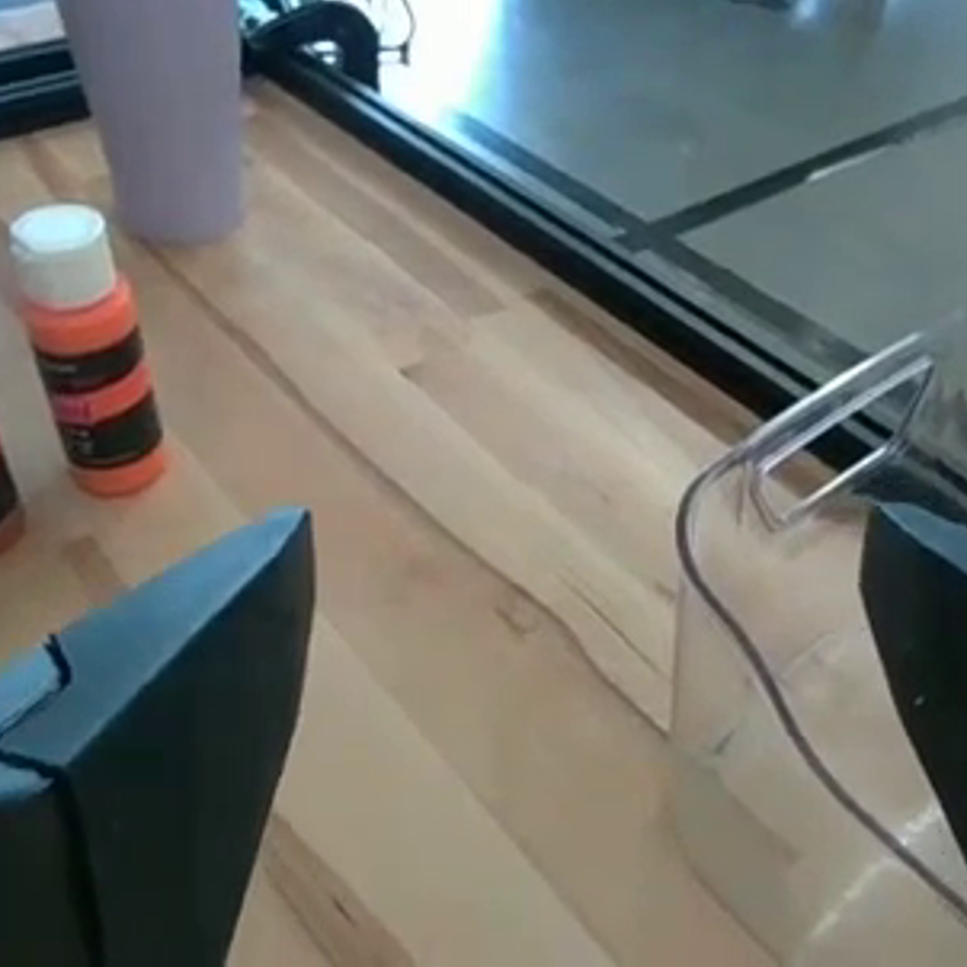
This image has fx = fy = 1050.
i wonder if the small orange-banded bottle at (78,308) is wider than 0.66in
(A) Yes
(B) No
A
Hey, which is nearer the camera, the cup at (148,1) or the small orange-banded bottle at (78,308)?
(A) the small orange-banded bottle
(B) the cup
A
